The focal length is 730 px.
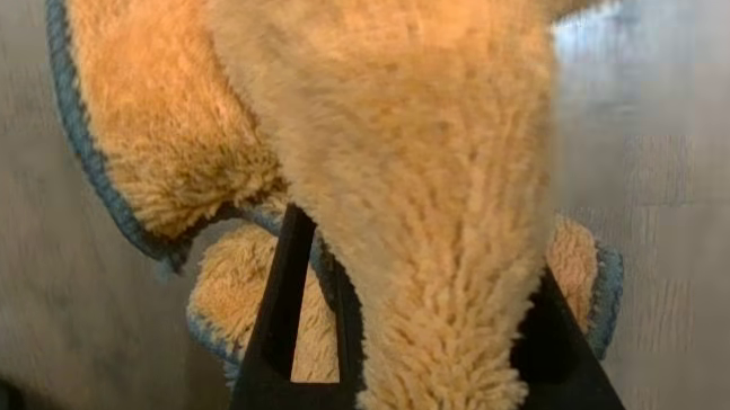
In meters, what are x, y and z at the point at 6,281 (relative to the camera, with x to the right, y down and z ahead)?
(-0.288, 0.060, 0.555)

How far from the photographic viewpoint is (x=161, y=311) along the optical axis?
56.5 centimetres

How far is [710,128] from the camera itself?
0.547 metres

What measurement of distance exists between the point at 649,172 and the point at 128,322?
424 mm

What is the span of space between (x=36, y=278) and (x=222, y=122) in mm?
517

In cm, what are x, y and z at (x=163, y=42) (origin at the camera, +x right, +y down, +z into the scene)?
(-3.0, -2.4, 10.2)

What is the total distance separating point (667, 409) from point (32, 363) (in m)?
0.522

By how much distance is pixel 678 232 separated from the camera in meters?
0.565

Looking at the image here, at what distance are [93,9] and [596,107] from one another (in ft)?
1.592

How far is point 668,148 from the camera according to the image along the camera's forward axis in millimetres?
548

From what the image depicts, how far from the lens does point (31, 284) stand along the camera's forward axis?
21.90 inches

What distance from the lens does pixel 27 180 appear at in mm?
537

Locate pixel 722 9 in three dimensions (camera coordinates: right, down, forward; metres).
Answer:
(0.259, -0.144, 0.527)

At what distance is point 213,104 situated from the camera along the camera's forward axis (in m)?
0.103

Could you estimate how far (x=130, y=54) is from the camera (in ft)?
0.335

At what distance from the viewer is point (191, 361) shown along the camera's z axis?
57.5 centimetres
